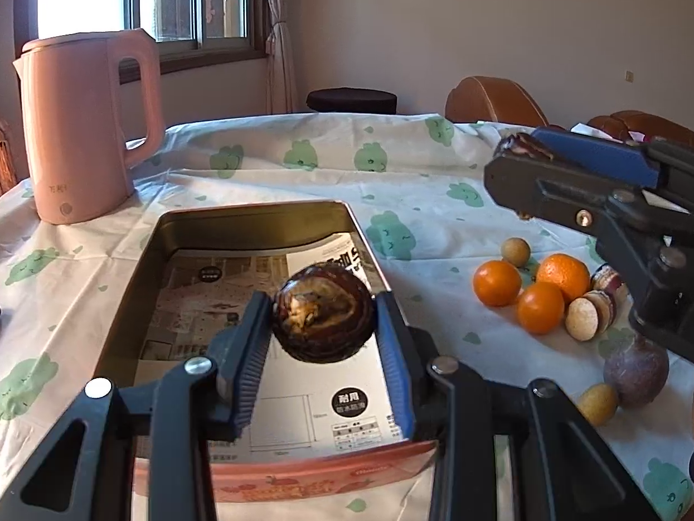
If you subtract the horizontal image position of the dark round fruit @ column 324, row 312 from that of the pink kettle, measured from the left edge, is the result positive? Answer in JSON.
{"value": "no"}
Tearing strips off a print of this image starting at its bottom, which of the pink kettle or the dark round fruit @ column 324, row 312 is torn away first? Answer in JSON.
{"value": "the dark round fruit"}
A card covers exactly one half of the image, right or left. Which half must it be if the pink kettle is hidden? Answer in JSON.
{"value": "left"}
